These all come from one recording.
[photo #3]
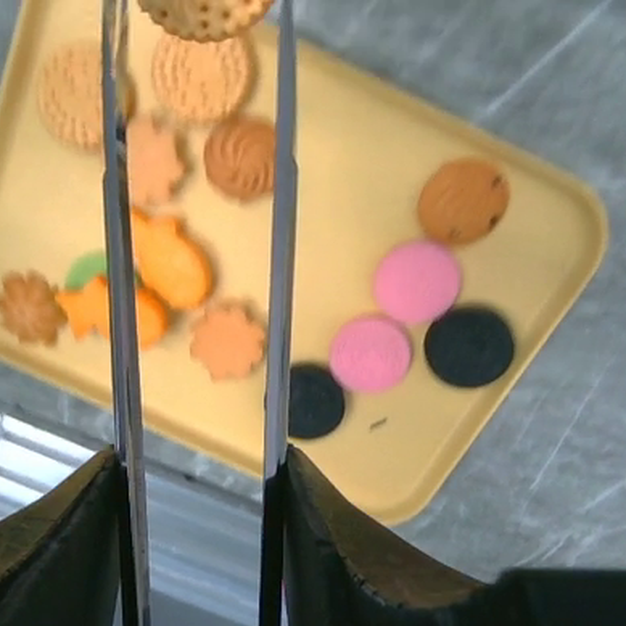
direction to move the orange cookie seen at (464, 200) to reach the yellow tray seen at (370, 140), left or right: left
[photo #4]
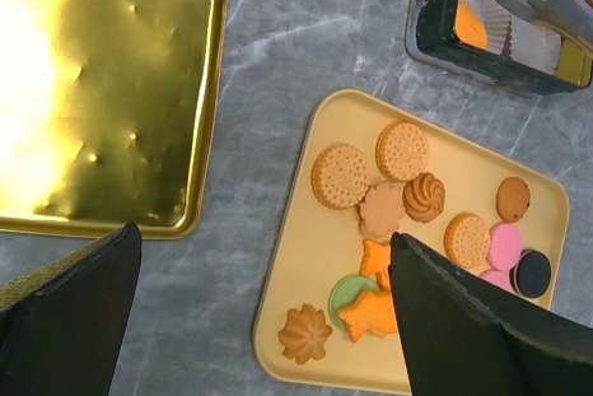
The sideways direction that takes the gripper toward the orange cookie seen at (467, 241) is right.
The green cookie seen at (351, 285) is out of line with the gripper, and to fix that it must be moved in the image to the left.
